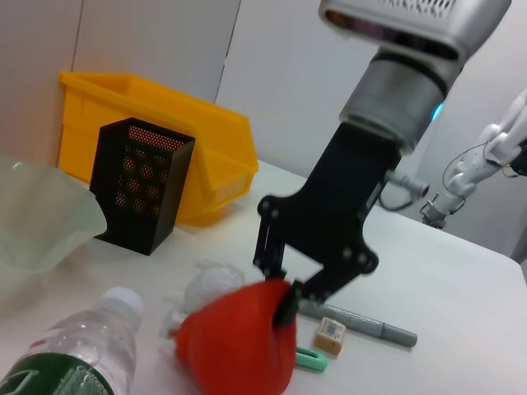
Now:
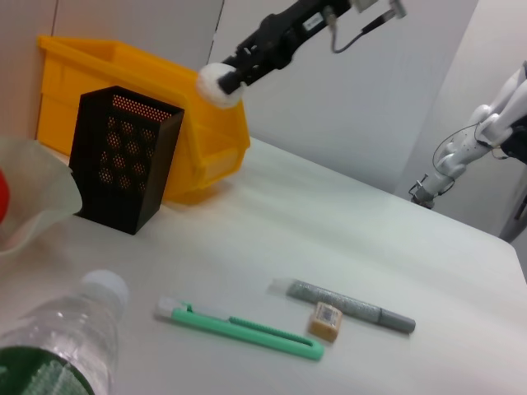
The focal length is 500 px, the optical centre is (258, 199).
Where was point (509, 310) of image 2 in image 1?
[511, 325]
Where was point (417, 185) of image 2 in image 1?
[428, 204]
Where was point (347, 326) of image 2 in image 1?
[351, 339]
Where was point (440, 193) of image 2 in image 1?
[451, 212]
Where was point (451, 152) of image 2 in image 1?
[461, 171]
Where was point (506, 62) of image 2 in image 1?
[513, 81]
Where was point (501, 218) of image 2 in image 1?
[514, 237]
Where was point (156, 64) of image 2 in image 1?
[169, 95]
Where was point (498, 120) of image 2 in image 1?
[506, 139]
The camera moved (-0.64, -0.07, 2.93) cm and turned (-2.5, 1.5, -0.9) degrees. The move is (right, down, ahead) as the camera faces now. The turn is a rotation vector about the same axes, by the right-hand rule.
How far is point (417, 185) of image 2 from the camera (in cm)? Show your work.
Match in image 1: (428, 204)
Lens distortion: small
With the camera's turn undone = (428, 204) rotated by (2.5, -1.5, 0.9) degrees = (414, 185)
Disparity in x = 414 - 417 = -3 px, too small to triangulate
Depth by eye ~ 218.6 cm
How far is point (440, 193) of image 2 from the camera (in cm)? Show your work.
Match in image 1: (451, 212)
Lens distortion: small
With the camera's turn undone = (451, 212) rotated by (2.5, -1.5, 0.9) degrees = (436, 193)
Disparity in x = 436 - 440 = -4 px, too small to triangulate
Depth by eye ~ 217.8 cm
